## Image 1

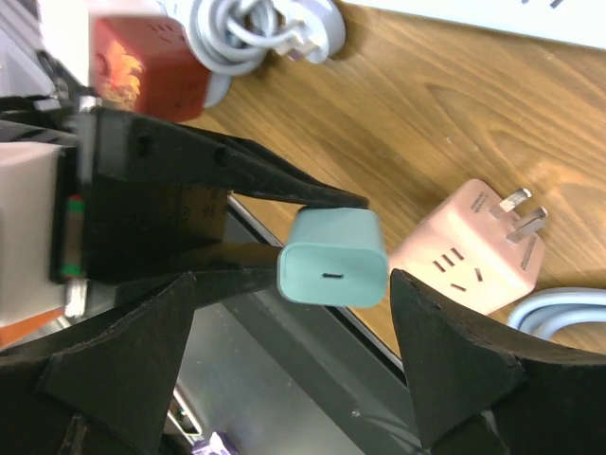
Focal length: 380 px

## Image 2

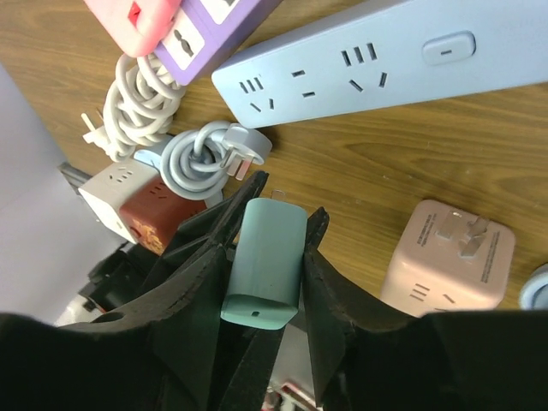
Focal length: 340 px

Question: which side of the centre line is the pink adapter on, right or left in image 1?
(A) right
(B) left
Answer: A

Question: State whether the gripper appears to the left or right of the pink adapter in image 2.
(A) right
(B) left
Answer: B

